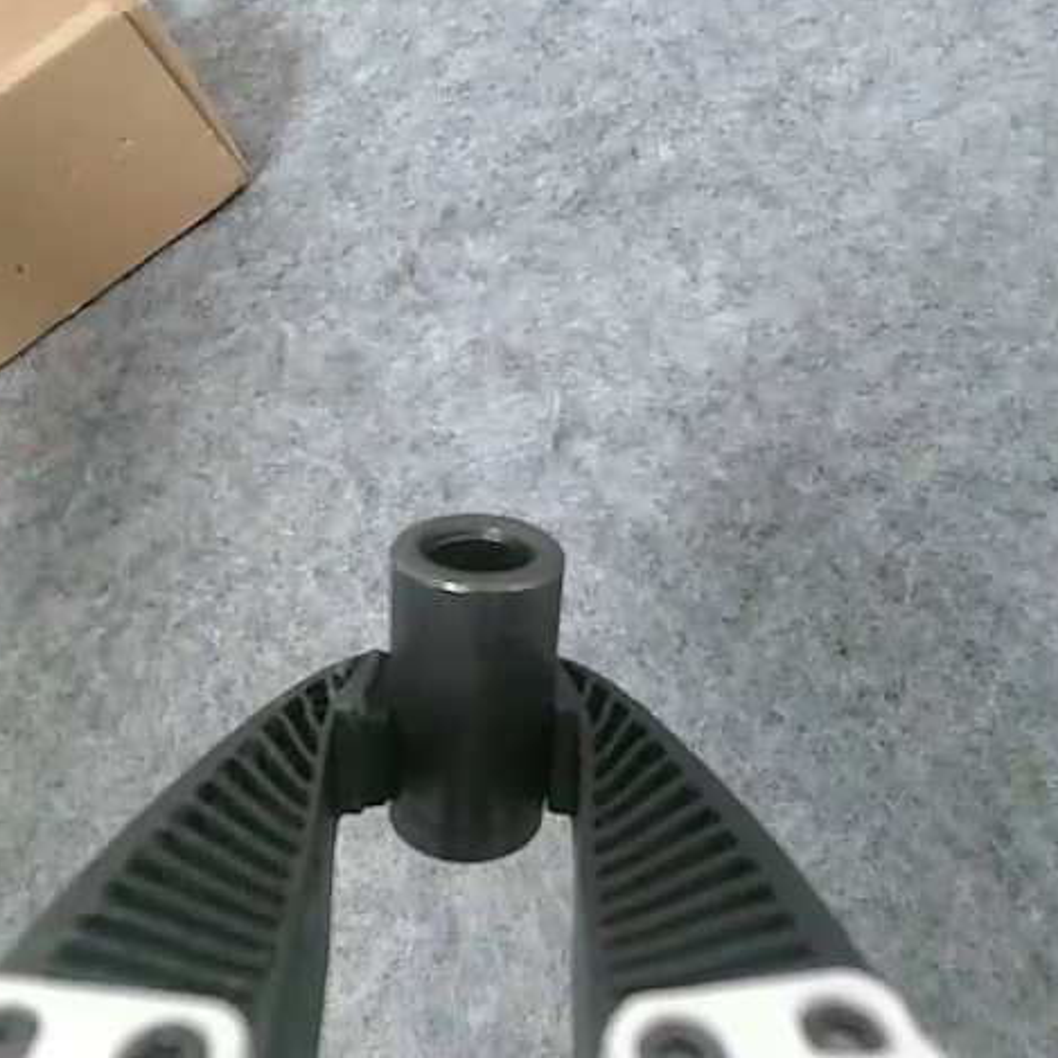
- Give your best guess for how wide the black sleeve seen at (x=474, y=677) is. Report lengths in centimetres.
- Around 2.0 cm across.
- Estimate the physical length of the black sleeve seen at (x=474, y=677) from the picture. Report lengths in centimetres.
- It measures roughly 4.3 cm.
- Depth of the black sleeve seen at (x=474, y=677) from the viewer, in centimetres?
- 11.8 cm.
